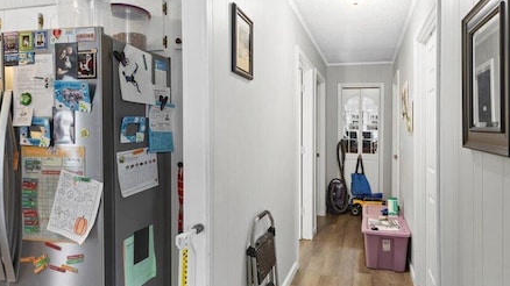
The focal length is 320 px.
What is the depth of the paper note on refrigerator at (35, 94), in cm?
154.7
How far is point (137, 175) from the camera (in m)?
1.739
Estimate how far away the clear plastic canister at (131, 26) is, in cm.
199.7
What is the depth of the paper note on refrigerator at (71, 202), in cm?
151.5
